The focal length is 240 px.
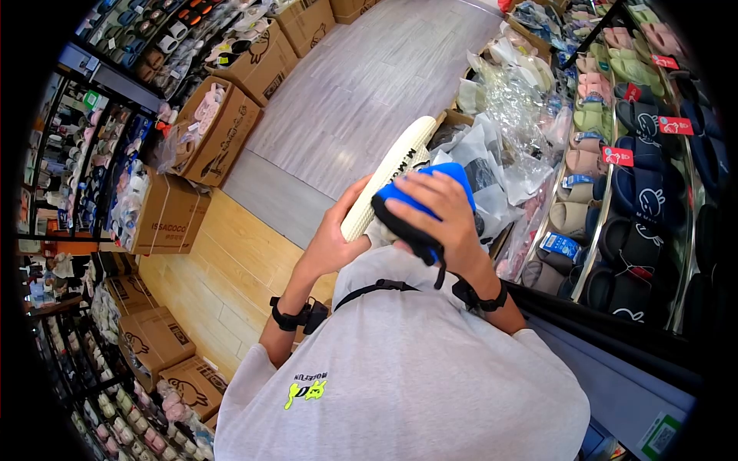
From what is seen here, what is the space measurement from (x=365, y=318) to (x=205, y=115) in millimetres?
1785

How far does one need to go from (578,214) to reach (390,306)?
59.6 centimetres

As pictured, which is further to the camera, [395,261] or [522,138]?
[522,138]

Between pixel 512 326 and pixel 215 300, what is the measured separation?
2131mm

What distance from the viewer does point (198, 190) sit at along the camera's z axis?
1539mm

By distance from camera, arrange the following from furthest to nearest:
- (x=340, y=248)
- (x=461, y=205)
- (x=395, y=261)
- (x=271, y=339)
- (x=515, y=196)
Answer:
(x=515, y=196) → (x=395, y=261) → (x=271, y=339) → (x=340, y=248) → (x=461, y=205)

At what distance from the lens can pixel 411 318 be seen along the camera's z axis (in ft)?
1.06

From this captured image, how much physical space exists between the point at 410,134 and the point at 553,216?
57.5cm

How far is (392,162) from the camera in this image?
29.7 centimetres

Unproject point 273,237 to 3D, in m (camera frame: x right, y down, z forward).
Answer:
(-0.746, 0.041, 1.595)

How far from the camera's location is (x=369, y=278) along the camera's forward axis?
1.669 feet

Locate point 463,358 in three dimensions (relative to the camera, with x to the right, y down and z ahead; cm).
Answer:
(11.2, 16.3, 25.8)

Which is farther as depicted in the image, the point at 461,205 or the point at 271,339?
the point at 271,339

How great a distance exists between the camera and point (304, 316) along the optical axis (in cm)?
38.8

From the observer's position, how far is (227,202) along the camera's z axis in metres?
1.68

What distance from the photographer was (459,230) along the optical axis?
10.60 inches

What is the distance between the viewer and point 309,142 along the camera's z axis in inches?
65.54

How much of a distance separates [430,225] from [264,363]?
35.1 cm

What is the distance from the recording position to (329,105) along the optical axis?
1.67 metres

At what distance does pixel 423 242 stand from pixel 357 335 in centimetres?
15.5

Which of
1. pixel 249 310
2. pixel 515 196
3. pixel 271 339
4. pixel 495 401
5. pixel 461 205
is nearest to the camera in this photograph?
pixel 495 401

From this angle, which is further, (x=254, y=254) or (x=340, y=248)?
(x=254, y=254)

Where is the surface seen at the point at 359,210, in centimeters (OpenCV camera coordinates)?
(-2.2, -3.0, 31.5)
